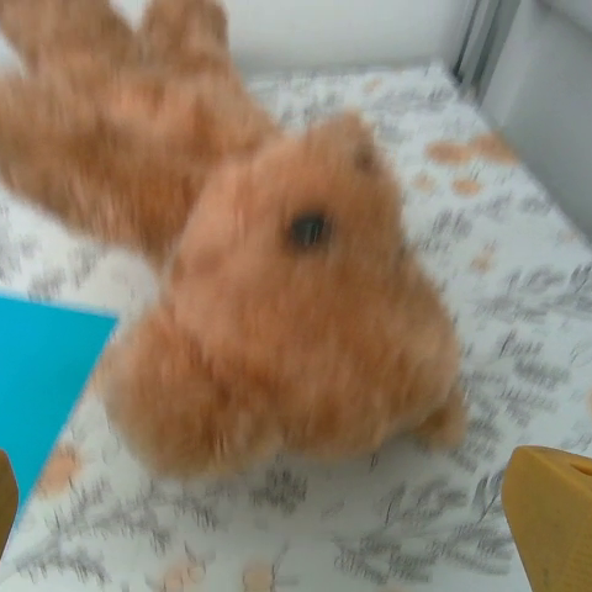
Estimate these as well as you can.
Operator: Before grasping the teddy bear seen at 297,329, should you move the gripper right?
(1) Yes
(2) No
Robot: 1
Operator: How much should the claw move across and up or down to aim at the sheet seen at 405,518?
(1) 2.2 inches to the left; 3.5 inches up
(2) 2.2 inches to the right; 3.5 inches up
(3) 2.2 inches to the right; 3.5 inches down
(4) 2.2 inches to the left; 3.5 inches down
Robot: 3
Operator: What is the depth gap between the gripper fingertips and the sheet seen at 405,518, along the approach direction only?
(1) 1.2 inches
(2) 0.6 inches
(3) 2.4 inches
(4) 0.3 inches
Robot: 3
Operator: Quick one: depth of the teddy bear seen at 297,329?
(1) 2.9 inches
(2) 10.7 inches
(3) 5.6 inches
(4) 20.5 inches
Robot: 3
